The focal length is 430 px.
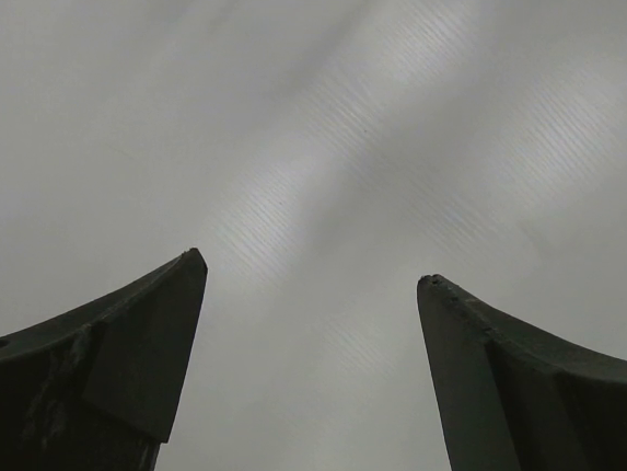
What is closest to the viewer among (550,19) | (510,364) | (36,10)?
(510,364)

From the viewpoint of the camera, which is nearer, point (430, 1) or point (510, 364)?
point (510, 364)

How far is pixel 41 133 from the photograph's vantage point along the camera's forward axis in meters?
0.346

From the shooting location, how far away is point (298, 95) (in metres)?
0.328

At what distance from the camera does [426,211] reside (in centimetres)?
33.3

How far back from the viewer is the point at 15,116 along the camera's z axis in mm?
346

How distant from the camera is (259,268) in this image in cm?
34.9

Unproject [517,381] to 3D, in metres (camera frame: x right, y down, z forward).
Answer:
(0.038, 0.027, 0.079)

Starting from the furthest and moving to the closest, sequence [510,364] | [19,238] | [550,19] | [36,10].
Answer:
[19,238], [36,10], [550,19], [510,364]

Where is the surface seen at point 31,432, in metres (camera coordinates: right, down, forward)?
(-0.042, 0.029, 0.064)

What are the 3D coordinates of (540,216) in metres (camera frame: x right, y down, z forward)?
(0.177, -0.015, 0.328)

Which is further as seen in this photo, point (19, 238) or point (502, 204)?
point (19, 238)

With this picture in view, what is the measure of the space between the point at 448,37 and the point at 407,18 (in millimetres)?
34

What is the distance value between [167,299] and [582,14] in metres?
0.351

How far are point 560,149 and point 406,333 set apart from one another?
0.612ft

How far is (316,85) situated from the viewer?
12.83 inches

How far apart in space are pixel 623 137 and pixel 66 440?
38.4cm

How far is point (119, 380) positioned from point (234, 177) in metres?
0.261

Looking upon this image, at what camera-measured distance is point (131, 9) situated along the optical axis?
32.8cm

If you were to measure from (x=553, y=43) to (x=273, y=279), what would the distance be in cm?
27.9

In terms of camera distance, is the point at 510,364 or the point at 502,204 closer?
the point at 510,364

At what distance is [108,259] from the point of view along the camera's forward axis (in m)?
0.357

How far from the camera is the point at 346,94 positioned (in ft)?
1.067
